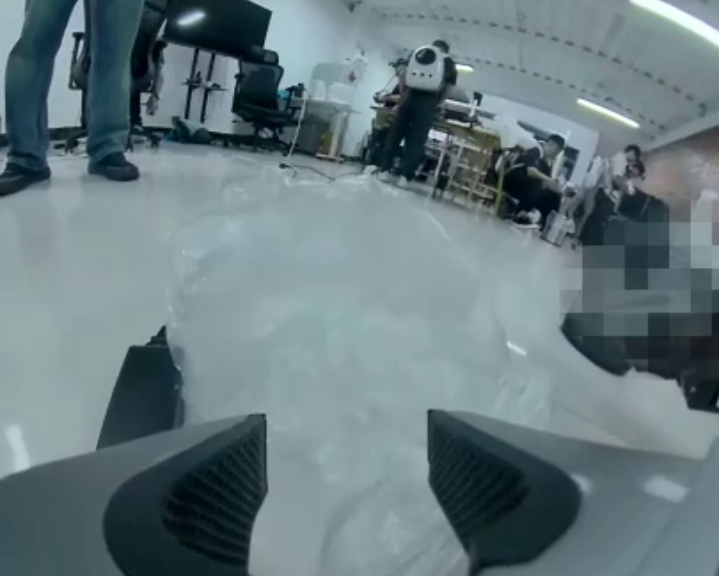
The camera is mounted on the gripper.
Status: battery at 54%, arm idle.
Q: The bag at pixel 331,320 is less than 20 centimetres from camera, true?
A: No.
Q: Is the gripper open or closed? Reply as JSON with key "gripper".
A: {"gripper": "open"}
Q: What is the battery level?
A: The battery is at 54%.
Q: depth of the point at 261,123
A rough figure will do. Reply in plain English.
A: It's roughly 246 centimetres from the lens.
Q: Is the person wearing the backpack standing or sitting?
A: The person wearing the backpack is standing.
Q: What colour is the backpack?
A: White with black
